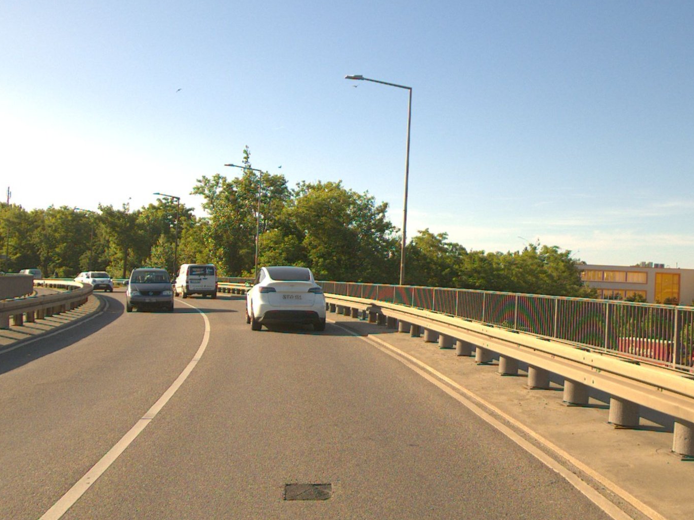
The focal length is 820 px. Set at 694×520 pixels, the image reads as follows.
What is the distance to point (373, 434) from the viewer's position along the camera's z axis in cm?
768

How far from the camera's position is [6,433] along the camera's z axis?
309 inches

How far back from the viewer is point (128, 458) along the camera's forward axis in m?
6.65

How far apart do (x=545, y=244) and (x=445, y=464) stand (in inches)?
2606

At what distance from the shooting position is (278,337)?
1866 cm

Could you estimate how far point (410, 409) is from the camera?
909 cm

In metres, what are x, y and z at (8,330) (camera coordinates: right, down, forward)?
(-7.73, 1.54, 18.85)

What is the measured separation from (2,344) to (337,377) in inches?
307

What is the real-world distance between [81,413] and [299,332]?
11457 millimetres

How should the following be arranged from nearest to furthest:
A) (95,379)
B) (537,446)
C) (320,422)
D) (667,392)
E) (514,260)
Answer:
(667,392) → (537,446) → (320,422) → (95,379) → (514,260)

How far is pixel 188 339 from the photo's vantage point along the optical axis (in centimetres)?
1829

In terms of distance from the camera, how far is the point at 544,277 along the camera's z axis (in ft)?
246

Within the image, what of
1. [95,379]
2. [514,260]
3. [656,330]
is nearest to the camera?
[95,379]

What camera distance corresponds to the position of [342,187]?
64330 mm

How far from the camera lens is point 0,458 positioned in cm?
672

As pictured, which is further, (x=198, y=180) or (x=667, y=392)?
(x=198, y=180)

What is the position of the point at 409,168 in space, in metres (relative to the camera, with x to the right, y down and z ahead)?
(2.47, -3.43, 32.11)

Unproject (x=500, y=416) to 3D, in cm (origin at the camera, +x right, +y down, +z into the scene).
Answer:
(162, 158, 859)

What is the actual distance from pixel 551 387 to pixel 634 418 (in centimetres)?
262

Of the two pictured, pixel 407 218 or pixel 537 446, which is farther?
pixel 407 218

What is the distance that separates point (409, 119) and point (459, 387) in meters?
22.5

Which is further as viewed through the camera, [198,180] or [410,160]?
[198,180]

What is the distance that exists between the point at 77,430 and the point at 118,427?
38 cm
